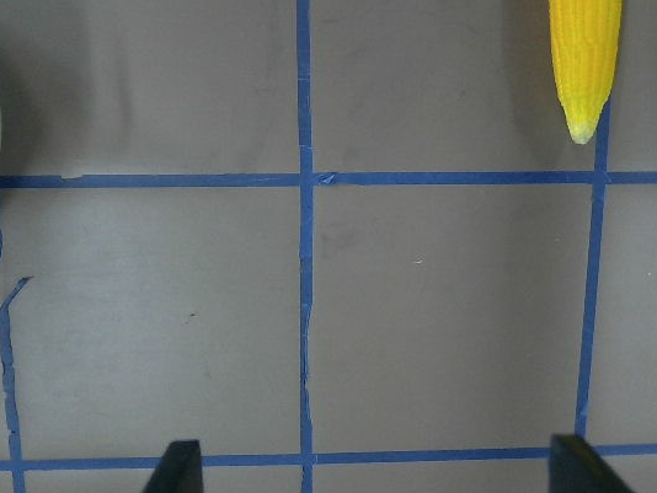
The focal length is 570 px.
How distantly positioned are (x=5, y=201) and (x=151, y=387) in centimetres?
18.9

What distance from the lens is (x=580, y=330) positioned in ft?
1.587

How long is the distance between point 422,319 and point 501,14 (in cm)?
24.7

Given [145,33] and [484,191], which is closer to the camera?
[145,33]

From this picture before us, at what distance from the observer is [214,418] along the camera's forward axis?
48.5cm

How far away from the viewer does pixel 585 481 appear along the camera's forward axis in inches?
4.91

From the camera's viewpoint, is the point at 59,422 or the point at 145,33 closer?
the point at 145,33

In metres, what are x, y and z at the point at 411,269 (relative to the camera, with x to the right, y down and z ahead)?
(0.068, 0.019, 0.468)

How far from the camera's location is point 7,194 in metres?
0.444

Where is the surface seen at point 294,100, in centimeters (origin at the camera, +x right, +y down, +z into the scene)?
(-2.6, -11.3, 44.0)

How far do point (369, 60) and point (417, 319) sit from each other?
0.211 meters

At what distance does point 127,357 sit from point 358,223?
0.220 m

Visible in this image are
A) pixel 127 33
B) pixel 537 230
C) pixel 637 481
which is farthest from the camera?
pixel 637 481

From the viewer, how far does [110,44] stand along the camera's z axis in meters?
0.427

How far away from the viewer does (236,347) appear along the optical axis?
0.474 metres

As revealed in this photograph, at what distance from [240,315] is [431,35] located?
0.267m

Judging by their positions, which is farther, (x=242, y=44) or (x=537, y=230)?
(x=537, y=230)

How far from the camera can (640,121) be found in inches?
17.85

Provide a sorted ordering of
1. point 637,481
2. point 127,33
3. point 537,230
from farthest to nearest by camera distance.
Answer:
point 637,481
point 537,230
point 127,33

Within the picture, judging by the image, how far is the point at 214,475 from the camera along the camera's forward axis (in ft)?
1.623

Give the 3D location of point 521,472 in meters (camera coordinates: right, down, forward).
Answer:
(0.171, 0.201, 0.506)

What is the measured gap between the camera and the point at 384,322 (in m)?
0.476

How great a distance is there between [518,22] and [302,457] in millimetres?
397
